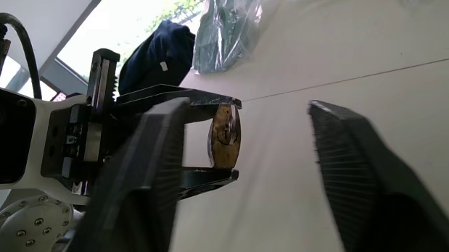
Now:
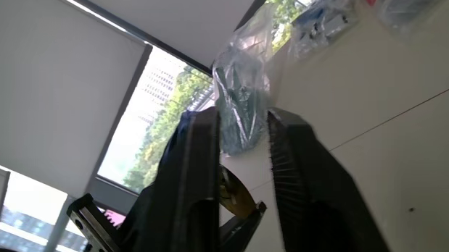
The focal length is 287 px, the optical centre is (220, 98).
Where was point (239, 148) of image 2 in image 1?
[211, 68]
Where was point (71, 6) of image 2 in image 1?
out of view
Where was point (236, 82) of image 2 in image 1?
[229, 2]
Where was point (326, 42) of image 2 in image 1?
out of view
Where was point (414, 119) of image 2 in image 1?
[388, 80]
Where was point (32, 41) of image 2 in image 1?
out of view
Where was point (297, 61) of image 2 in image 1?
[297, 1]
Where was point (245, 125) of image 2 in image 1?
[225, 47]
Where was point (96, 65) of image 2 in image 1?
out of view
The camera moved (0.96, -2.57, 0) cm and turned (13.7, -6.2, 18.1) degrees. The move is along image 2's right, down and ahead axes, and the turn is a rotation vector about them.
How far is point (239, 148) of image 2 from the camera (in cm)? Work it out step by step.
Match in image 1: (211, 68)
Lens distortion: small
With the camera's turn undone = (211, 68) rotated by (-13.7, 6.2, -18.1) degrees = (244, 135)
Parallax in y = 135 - 148 = -13 px
Pixels from centre = 135 - 98 = 37 px
Depth = (focal length * move down - pixels from centre * move ahead) / parallax = (287 * (-2.57) - 37 * 0) / (-13) = (-737.59 - 0) / (-13) = -737.59 / (-13) = 56.7 cm
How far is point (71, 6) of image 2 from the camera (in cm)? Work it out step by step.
Match in image 1: out of view, so can't triangulate
Depth by eye: about 89.9 cm
